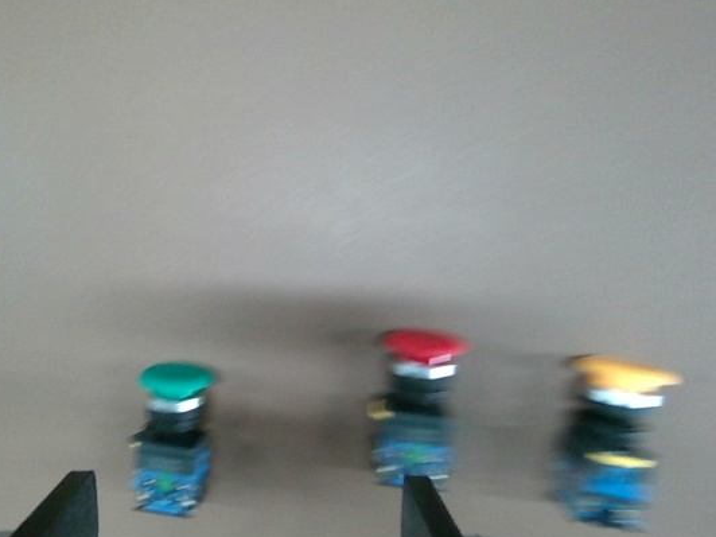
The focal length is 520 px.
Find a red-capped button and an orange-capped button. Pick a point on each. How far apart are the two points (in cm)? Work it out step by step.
Red-capped button: pixel (420, 404), depth ≈ 26.8 cm
Orange-capped button: pixel (614, 431), depth ≈ 25.6 cm
Gap across the image ≈ 9.4 cm
Depth gap = 26.8 - 25.6 = 1.2 cm
Straight-line distance = √(gap across the image² + depth gap²) = √(9.4² + 1.2²) = 9.5 cm
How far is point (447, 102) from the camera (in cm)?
27.4
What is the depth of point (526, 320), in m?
0.280
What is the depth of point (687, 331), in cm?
27.1
